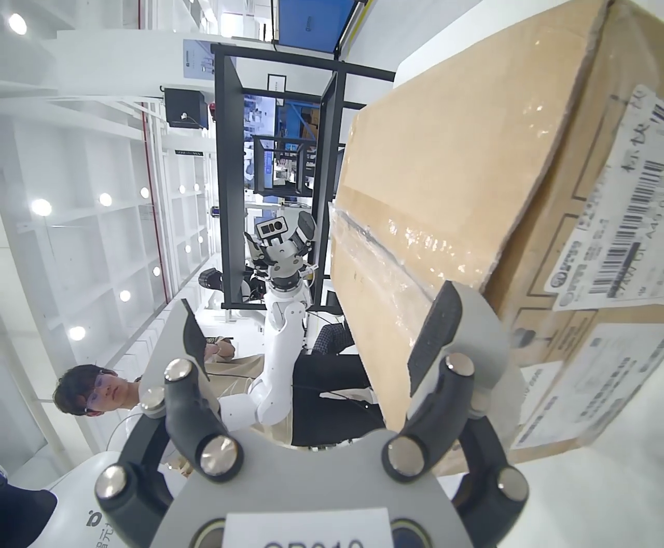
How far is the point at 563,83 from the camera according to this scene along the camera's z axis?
0.235 ft

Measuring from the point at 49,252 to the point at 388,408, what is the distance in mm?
4689

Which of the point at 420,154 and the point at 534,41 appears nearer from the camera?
the point at 534,41

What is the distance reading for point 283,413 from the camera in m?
0.65

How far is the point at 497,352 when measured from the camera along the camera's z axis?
7.6 cm

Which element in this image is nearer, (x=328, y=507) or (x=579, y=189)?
(x=328, y=507)

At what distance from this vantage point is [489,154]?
10.4 centimetres

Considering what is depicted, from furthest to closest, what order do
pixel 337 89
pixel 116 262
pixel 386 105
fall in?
pixel 116 262 > pixel 337 89 > pixel 386 105

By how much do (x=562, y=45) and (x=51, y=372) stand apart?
4602 millimetres

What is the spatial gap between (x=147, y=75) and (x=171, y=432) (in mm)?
4496

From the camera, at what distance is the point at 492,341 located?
0.253 ft

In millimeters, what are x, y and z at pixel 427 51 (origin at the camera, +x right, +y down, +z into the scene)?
(203, -428, 436)

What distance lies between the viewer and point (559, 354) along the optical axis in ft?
0.39

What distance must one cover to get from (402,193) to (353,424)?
40.71 inches

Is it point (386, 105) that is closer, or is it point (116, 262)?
point (386, 105)

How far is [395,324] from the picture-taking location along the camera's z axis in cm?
18.0

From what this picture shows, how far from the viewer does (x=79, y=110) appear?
330.1 centimetres

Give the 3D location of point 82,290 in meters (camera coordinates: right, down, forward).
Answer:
(-3.545, 0.177, 3.679)

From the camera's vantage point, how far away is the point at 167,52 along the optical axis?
2960mm

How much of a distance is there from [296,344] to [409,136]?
516 mm

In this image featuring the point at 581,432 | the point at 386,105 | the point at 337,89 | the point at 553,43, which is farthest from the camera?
the point at 337,89

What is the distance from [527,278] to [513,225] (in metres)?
0.02

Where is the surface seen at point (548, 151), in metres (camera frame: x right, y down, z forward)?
(0.077, -0.043, 0.077)
